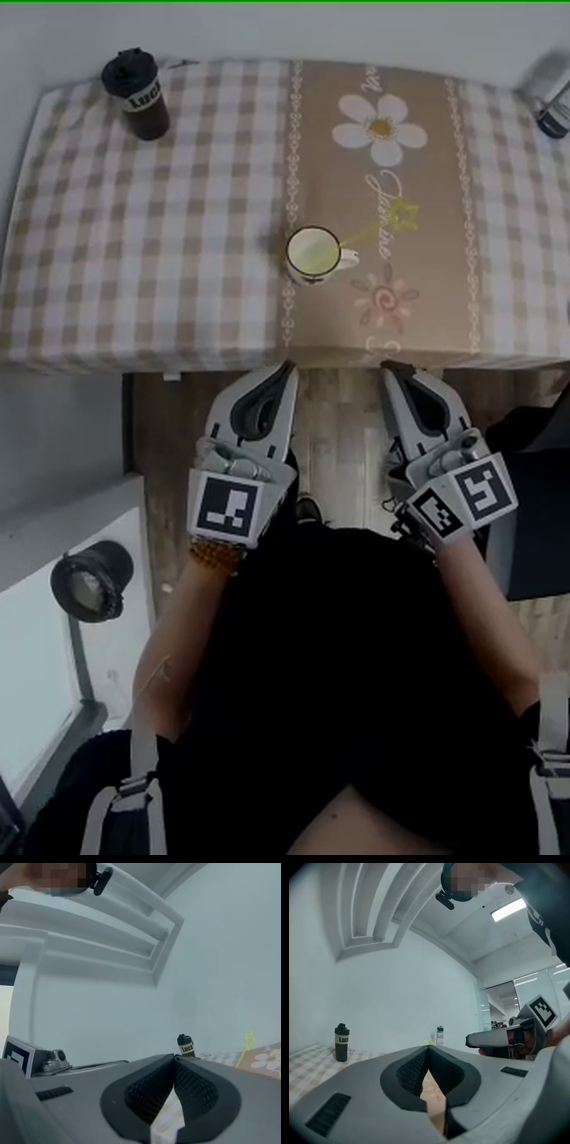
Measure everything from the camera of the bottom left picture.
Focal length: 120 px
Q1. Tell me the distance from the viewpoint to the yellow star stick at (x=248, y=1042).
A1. Roughly 0.463 metres.

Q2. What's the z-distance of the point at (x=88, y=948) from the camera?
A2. Around 0.907 metres.

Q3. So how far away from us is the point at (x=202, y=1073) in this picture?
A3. 0.063 metres.

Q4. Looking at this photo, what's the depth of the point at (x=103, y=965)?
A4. It's about 0.938 metres away.

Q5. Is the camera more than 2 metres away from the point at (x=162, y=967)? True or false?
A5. false

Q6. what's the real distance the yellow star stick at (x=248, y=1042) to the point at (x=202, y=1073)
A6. 0.715 metres or so.

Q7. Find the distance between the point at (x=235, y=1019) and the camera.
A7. Close to 0.536 metres.

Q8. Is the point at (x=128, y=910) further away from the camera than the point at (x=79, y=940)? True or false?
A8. false

